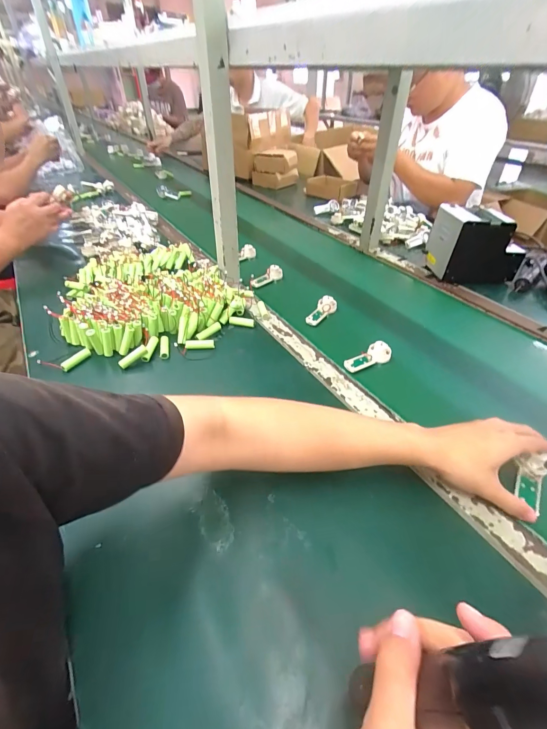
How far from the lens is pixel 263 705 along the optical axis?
0.281m

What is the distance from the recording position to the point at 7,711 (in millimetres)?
237

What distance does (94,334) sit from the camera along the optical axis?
1.920 feet

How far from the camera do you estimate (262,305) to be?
737mm

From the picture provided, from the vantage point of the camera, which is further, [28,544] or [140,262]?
[140,262]

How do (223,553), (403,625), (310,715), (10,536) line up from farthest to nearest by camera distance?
(223,553)
(310,715)
(10,536)
(403,625)

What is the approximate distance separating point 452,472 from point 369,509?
0.106 metres

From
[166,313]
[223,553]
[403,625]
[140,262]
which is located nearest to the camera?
[403,625]

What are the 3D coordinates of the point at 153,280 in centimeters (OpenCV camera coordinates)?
(-24.6, -17.3, 71.6)

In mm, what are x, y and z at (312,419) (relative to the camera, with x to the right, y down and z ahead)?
(44, 62, 391)

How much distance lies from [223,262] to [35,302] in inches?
21.47

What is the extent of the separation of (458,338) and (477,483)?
506 millimetres

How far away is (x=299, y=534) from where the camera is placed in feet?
1.236

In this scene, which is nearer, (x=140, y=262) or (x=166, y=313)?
(x=166, y=313)

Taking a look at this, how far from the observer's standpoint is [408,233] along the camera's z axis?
1055 millimetres

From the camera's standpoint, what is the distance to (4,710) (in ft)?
0.769

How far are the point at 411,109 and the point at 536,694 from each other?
1557mm

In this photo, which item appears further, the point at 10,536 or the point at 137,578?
the point at 137,578

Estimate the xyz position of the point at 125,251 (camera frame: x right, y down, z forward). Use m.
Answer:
(-0.385, -0.294, 0.905)

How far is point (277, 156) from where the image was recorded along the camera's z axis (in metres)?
1.462

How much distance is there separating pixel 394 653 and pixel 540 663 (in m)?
0.088

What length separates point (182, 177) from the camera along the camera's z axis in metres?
1.771

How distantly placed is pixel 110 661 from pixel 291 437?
25.1 cm
